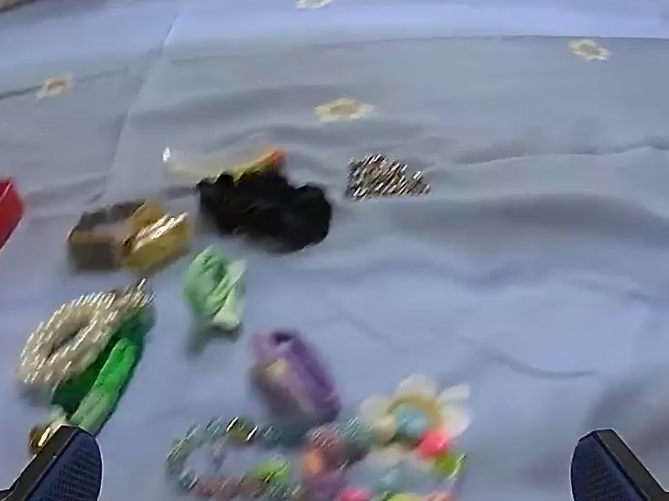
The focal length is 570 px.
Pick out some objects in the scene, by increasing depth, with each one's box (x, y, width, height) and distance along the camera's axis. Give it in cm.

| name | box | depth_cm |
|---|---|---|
| pearl bracelet | [17, 281, 135, 119] | 24.9 |
| green hair tie | [71, 332, 72, 101] | 25.6 |
| green hair tie | [183, 245, 62, 87] | 29.4 |
| gold hair clip | [120, 201, 72, 75] | 32.1 |
| black scrunchie | [197, 169, 135, 82] | 33.8 |

